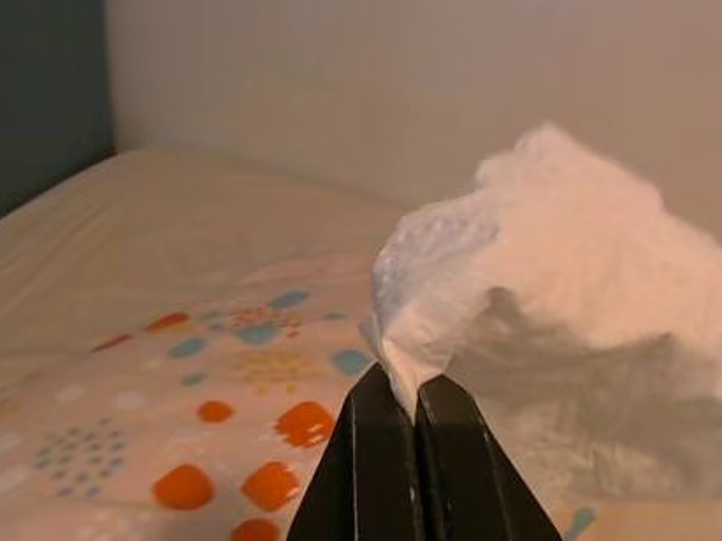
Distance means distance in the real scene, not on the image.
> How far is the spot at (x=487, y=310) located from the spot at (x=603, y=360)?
Going straight from the spot at (x=487, y=310) to the spot at (x=603, y=360) covers 1.0 in.
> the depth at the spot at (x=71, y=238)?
The spot at (x=71, y=238) is at a depth of 32.8 in.
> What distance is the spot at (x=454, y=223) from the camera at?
The distance from the camera to the spot at (x=454, y=223) is 4.7 in.
